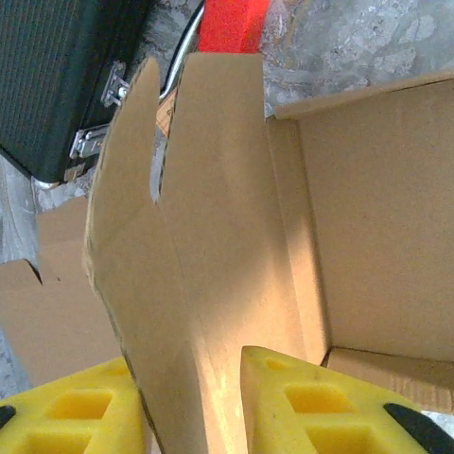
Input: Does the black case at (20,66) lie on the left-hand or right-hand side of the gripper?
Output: left
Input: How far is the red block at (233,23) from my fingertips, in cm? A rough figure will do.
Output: 19
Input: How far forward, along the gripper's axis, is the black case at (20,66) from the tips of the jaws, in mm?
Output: 208
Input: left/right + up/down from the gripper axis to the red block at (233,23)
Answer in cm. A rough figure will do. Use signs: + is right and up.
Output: 2, 9
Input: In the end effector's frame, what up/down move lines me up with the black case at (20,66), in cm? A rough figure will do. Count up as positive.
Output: 6
